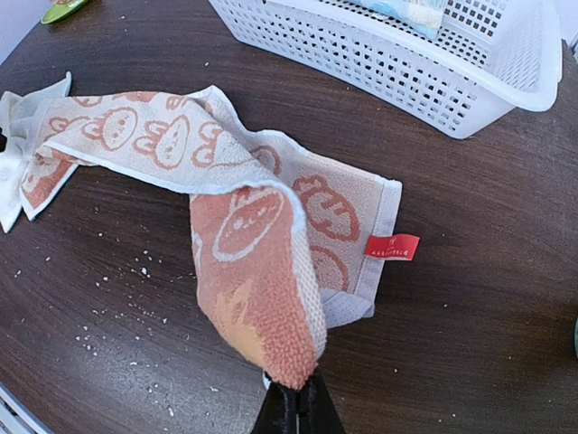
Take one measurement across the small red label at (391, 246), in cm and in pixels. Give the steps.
Real span ≈ 1.8 cm
Edges: (391, 260), (392, 235)
Apparent span = sqrt((392 - 391)^2 + (260 - 235)^2) = 25 px
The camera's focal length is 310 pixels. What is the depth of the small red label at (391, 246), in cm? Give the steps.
Depth = focal length * real span / apparent span = 310 * 1.8 / 25 = 22.3 cm
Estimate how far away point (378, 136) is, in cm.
25.6
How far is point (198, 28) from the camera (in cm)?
33.6
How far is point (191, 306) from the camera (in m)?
0.21
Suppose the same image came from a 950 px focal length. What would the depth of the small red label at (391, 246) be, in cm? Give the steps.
Depth = focal length * real span / apparent span = 950 * 1.8 / 25 = 68.4 cm
